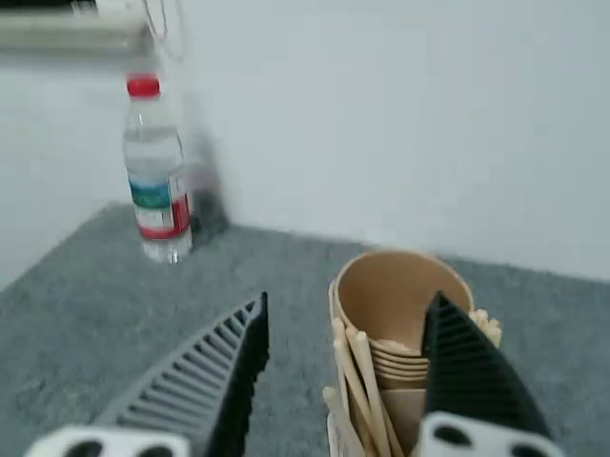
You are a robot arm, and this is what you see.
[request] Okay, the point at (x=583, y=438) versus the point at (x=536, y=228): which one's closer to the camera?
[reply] The point at (x=583, y=438).
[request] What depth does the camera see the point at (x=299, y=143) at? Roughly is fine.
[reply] 49 cm.
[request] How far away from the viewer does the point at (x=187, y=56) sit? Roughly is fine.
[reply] 46 cm.
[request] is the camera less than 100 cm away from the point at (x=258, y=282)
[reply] Yes.
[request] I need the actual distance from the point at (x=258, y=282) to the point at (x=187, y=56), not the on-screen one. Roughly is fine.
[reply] 25 cm.
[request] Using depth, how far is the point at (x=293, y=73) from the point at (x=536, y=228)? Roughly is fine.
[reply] 31 cm.
